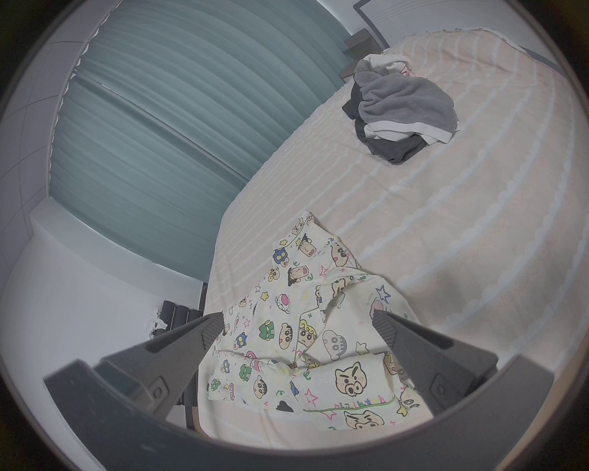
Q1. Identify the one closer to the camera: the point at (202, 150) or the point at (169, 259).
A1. the point at (202, 150)

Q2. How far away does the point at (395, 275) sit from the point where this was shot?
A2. roughly 20.7 centimeters

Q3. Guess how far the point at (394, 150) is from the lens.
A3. roughly 27.4 centimeters

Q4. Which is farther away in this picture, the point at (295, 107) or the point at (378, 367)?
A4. the point at (295, 107)

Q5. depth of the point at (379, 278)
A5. roughly 20.0 centimeters

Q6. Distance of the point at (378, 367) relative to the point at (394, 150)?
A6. roughly 37.2 centimeters

